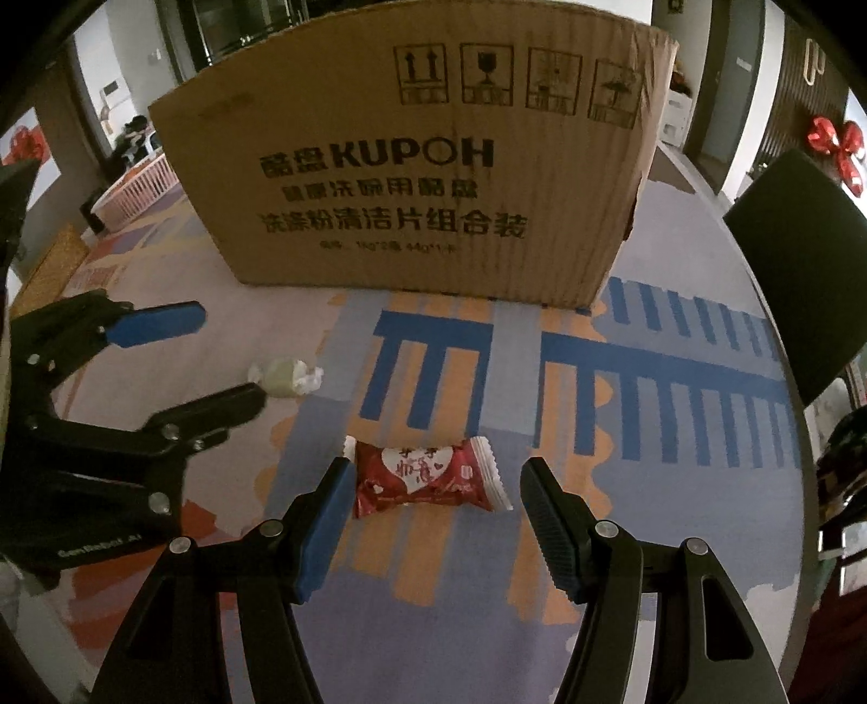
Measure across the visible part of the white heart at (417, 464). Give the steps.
Real size ~ 1.6 cm
Edges: (417, 449), (418, 490)
Size in pixels = sqrt((418 - 417)**2 + (490 - 449)**2) = 41 px
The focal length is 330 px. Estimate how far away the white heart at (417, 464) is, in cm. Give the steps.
Depth = focal length * real size / size in pixels = 330 * 1.6 / 41 = 12.9 cm
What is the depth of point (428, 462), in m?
0.121
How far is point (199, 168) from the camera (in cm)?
11.3
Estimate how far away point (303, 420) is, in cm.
15.4
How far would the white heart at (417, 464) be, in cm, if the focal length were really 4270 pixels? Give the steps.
Depth = focal length * real size / size in pixels = 4270 * 1.6 / 41 = 166.6 cm
